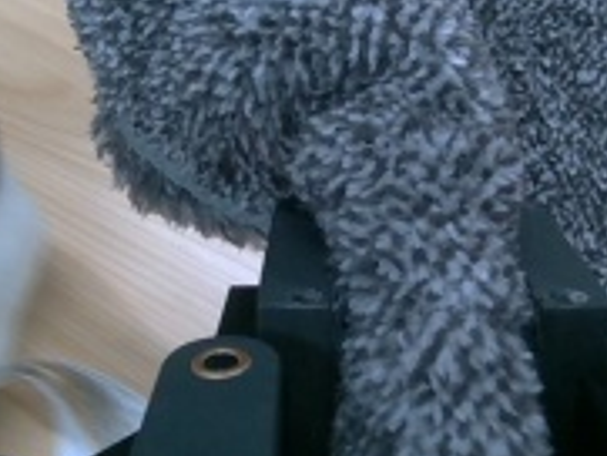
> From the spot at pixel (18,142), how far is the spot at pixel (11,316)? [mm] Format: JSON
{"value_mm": 74}
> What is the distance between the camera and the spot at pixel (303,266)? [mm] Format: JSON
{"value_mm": 85}
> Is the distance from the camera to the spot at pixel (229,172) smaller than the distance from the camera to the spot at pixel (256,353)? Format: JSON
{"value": false}
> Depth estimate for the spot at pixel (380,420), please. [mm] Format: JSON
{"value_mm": 71}
